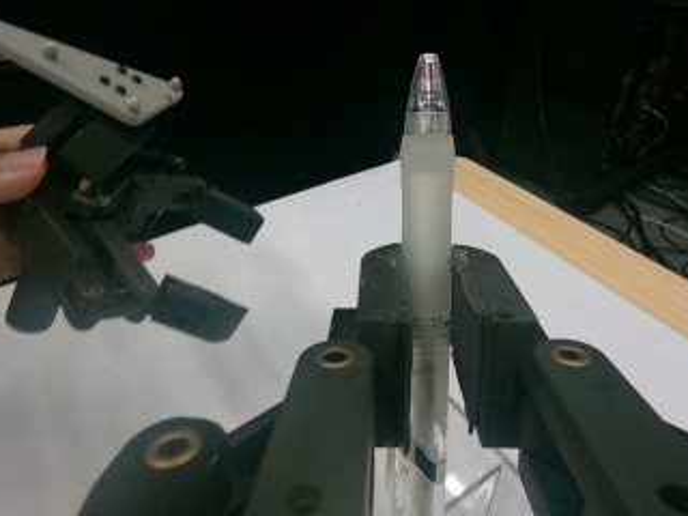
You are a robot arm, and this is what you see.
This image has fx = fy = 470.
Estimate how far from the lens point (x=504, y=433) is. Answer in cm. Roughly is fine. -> ~8 cm
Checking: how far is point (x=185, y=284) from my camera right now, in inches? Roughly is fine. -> ~9 in
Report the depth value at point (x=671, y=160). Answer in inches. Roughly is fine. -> ~66 in
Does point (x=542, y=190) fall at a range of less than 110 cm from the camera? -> no
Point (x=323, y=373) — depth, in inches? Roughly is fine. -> ~3 in
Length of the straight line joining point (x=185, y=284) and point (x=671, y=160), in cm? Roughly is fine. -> ~199 cm
